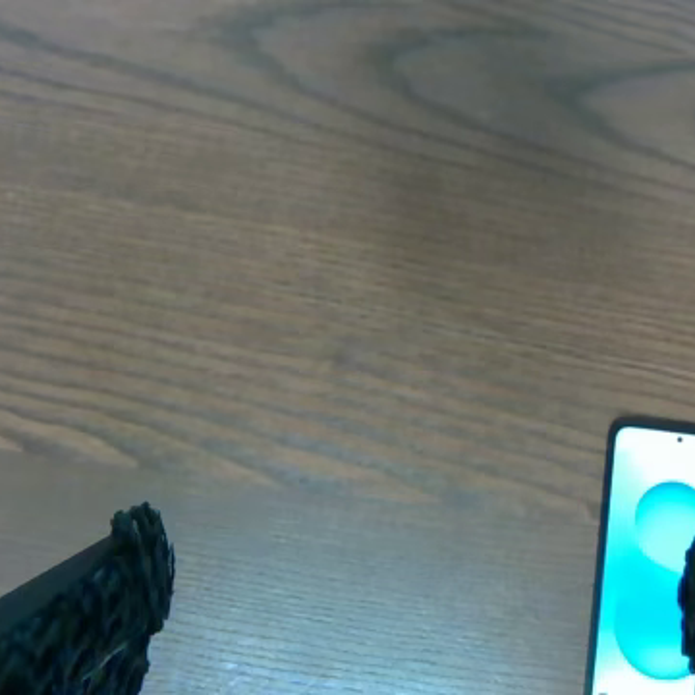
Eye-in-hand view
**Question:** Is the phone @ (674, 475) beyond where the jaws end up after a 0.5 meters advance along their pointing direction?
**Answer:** no

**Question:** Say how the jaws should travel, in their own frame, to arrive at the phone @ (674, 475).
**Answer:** right by 0.136 meters, then down by 0.142 meters, then forward by 0.207 meters

